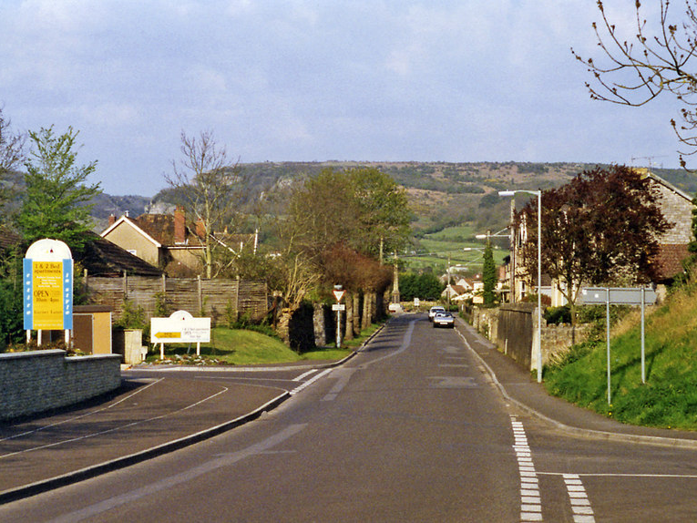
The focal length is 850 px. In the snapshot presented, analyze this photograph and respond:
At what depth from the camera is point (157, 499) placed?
34.2 ft

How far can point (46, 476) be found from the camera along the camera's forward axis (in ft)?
38.1

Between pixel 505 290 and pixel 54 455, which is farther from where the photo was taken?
pixel 505 290

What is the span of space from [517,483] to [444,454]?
2802 millimetres

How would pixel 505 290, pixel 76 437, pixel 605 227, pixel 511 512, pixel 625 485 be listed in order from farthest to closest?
1. pixel 505 290
2. pixel 605 227
3. pixel 76 437
4. pixel 625 485
5. pixel 511 512

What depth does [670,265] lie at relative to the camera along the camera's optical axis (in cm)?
5110

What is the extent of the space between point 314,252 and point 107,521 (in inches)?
2153

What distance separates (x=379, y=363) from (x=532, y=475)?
27455 millimetres

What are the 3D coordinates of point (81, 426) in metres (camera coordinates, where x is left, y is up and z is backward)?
(5.41, -3.35, -17.28)

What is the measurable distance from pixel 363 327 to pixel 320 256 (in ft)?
53.7

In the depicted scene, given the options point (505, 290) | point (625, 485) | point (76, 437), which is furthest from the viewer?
point (505, 290)

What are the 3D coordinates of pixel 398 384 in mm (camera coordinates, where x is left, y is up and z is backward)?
(-1689, -4157, -28644)

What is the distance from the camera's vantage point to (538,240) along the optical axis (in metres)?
32.4

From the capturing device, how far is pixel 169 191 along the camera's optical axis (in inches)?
2090

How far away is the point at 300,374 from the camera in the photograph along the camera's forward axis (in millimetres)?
33454

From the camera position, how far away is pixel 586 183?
107 ft

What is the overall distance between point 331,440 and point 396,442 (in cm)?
126

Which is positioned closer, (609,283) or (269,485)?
(269,485)

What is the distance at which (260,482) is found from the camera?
11.6 m

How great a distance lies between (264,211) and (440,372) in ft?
82.0

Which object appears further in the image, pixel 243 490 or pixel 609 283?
pixel 609 283

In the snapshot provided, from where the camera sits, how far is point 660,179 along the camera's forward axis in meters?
54.6

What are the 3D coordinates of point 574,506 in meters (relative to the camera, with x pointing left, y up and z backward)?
(-2.73, -2.95, -10.24)
